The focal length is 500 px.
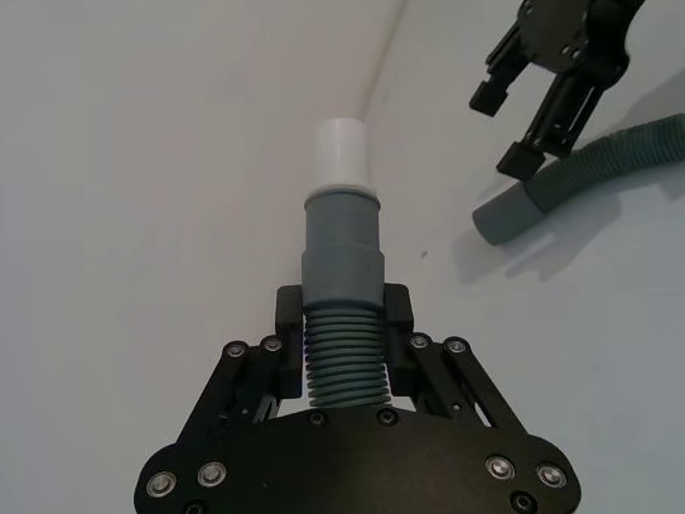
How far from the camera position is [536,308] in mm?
289

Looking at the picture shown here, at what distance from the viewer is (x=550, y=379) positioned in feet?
0.839

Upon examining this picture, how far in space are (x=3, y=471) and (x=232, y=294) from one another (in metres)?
0.226

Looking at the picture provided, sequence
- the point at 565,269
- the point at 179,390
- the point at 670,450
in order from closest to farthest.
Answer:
the point at 670,450, the point at 565,269, the point at 179,390

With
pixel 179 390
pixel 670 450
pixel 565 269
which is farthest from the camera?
pixel 179 390

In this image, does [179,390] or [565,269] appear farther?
[179,390]

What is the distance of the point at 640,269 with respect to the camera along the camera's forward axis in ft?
0.872

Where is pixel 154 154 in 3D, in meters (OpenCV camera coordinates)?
(-0.174, -0.095, 0.451)

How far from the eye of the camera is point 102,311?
15.22 inches

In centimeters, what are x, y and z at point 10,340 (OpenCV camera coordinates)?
(-23.2, 5.8, 33.7)

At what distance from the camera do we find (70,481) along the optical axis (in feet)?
1.131

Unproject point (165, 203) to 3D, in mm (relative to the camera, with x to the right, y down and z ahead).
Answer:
(-162, -49, 449)

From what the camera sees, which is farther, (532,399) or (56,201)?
(56,201)

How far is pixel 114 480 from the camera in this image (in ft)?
1.197

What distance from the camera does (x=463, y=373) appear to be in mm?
135

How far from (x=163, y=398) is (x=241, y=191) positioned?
0.724ft

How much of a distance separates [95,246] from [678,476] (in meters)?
0.396

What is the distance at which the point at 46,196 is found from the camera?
376mm

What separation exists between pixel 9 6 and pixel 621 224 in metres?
0.489

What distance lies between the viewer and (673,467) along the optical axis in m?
0.202

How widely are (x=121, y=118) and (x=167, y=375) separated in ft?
0.759

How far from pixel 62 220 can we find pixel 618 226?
0.390 metres
